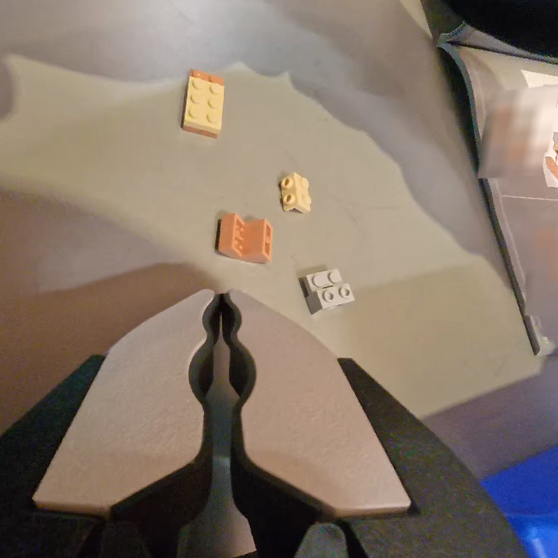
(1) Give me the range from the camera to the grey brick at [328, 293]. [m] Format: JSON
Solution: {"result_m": 0.166}
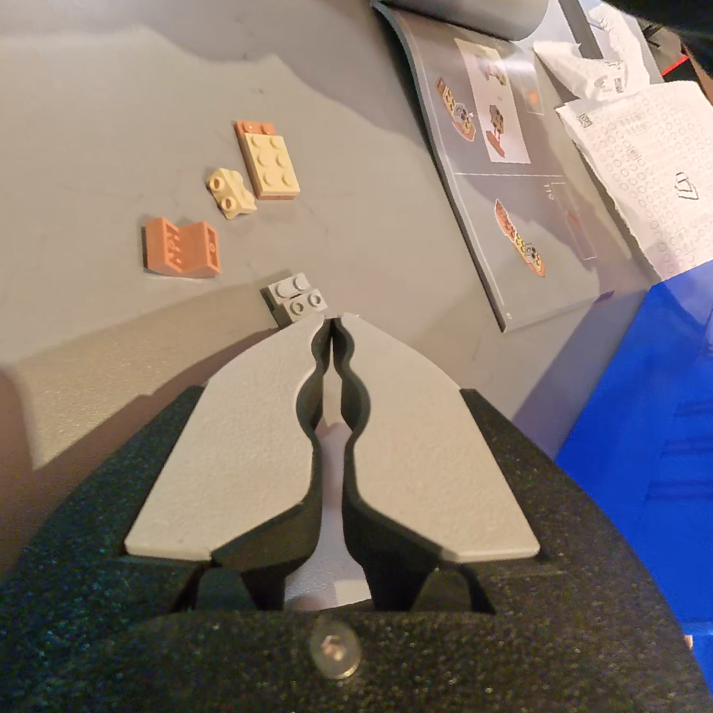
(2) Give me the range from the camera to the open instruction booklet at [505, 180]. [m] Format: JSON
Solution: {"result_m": 0.256}
